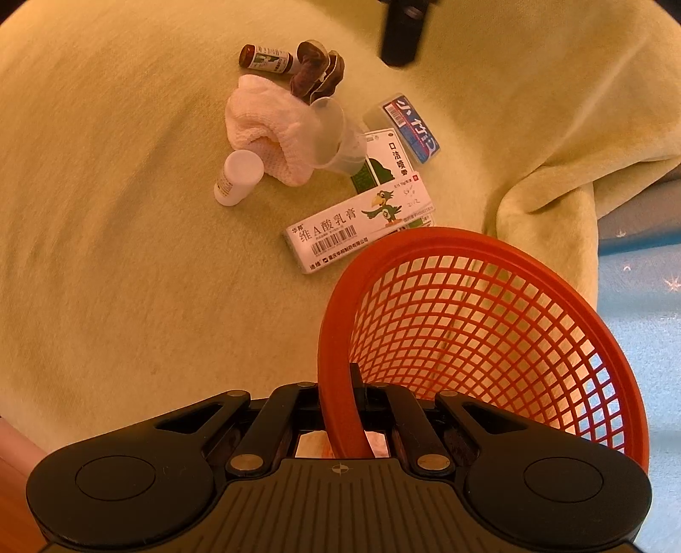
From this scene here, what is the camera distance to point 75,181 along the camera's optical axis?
0.163m

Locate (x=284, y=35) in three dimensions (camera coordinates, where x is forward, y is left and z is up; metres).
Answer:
(0.273, 0.056, 0.293)

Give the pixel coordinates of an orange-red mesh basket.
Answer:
(490, 323)

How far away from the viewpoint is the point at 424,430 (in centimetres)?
6.4

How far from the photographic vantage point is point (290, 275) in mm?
251

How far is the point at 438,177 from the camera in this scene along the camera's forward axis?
1.232 ft

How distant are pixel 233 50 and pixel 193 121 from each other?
4.12 inches

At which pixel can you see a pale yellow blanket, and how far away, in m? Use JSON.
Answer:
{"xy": [107, 255], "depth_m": 0.177}

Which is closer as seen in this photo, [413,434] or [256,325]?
[413,434]

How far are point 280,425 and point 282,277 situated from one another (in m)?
0.186

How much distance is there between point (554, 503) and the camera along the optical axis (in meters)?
0.035

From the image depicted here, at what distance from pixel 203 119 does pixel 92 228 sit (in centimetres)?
12.6

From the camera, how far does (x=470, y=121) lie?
1.289 feet

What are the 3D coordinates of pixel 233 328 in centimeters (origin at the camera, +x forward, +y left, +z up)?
(22.2, 7.2, -2.8)

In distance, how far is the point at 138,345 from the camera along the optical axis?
0.184 meters

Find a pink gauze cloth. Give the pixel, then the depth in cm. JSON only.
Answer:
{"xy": [264, 128], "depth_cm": 21.6}

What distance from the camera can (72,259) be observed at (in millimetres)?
162

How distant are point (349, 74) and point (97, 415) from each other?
42.1cm

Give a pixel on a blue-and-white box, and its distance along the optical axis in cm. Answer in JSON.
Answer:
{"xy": [411, 128], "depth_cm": 32.7}

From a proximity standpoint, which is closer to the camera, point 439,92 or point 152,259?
point 152,259

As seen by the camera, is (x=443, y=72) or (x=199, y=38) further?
(x=443, y=72)
